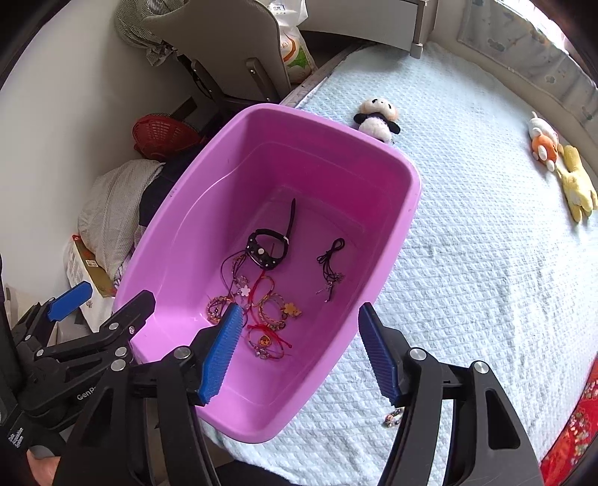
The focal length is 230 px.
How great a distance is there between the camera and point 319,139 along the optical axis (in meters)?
0.264

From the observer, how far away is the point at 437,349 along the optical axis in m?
0.329

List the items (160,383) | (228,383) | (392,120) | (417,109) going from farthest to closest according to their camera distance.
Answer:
(417,109), (392,120), (228,383), (160,383)

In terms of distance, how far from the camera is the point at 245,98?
2.201 feet

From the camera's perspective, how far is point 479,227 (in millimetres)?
361

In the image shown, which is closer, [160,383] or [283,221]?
[160,383]

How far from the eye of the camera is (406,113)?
0.443 m

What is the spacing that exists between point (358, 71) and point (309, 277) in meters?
0.599

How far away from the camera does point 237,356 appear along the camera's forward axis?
14.39 inches

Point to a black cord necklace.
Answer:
(331, 265)

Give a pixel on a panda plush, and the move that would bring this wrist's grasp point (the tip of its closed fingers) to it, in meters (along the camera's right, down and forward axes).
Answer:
[376,120], offset (0.154, -0.313, 0.265)

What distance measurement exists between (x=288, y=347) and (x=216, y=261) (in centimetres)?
19.4

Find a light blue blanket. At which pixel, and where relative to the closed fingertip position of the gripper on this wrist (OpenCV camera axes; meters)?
(486, 262), offset (0.368, -0.023, 0.217)

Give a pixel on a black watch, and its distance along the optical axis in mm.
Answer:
[267, 249], 404 mm

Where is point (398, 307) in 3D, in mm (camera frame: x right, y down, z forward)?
(166, 88, 356)

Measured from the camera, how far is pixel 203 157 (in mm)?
250

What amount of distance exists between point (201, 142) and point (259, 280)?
66.1 centimetres

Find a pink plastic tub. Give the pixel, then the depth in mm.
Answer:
(407, 209), 205 mm

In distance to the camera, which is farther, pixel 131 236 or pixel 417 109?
pixel 131 236

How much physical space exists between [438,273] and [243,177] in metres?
0.369

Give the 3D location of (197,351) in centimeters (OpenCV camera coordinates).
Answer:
(-4.4, 4.1, 8.5)

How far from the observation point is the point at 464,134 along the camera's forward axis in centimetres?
41.2
